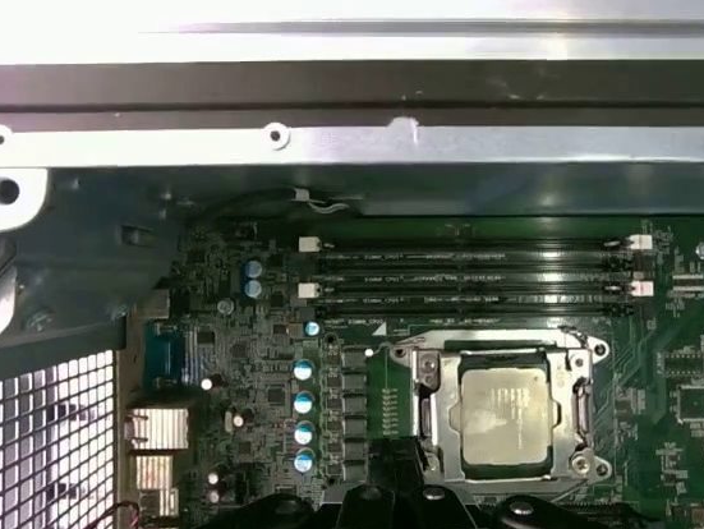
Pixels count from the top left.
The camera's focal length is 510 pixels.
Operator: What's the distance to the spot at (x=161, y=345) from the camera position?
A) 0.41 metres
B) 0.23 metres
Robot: B
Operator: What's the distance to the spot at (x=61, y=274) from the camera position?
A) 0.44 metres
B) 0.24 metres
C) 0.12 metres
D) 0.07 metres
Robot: C
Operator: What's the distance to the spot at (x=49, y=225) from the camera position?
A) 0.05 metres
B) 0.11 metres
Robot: B
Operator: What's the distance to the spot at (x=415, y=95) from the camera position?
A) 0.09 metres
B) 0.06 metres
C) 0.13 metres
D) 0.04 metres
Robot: A
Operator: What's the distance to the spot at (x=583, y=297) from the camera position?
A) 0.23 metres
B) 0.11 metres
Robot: A
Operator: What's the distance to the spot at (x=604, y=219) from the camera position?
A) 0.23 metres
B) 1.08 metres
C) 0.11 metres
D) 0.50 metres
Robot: A
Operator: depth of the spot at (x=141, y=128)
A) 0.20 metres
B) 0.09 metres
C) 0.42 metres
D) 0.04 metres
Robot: B
